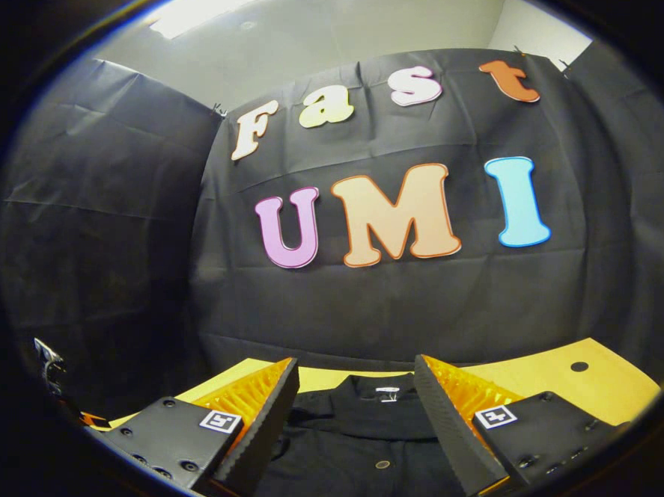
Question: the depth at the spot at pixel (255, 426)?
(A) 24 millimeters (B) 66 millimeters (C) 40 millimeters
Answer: (B)

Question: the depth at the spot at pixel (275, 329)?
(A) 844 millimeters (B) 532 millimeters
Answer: (A)

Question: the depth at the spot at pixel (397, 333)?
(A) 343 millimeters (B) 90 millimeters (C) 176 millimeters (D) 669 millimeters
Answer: (D)

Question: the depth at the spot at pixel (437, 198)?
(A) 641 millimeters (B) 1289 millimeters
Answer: (A)

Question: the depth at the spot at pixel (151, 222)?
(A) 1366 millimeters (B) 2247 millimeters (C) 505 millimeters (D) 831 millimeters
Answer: (D)

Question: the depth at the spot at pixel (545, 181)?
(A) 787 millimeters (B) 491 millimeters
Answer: (B)

